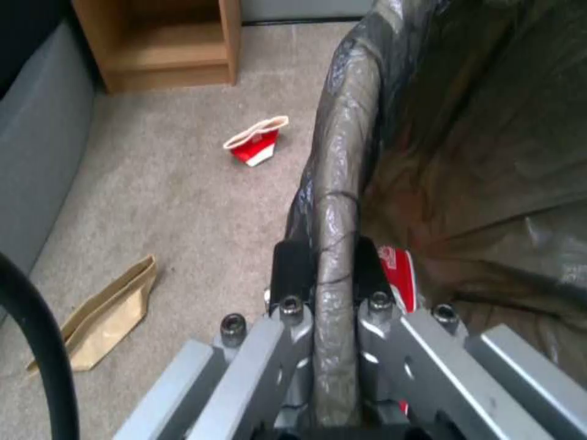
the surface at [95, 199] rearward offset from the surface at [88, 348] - 17.1 cm
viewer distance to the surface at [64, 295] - 55.6 cm
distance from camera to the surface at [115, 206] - 66.7 cm
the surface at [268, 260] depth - 59.3 cm
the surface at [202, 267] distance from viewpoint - 58.4 cm
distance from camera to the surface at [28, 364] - 48.9 cm
